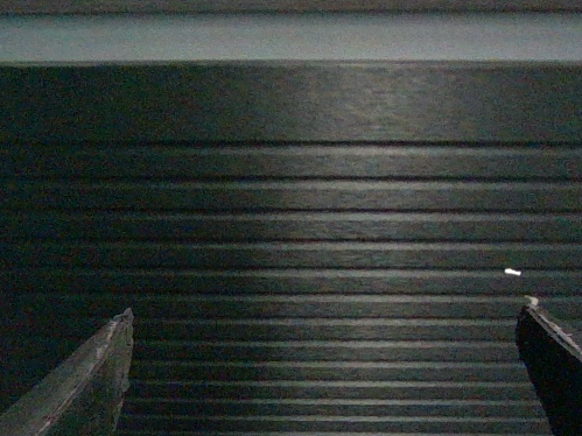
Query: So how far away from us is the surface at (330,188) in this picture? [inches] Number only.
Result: 10.9
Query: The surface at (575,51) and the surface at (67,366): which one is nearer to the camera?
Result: surface at (67,366)
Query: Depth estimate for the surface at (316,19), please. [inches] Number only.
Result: 10.4
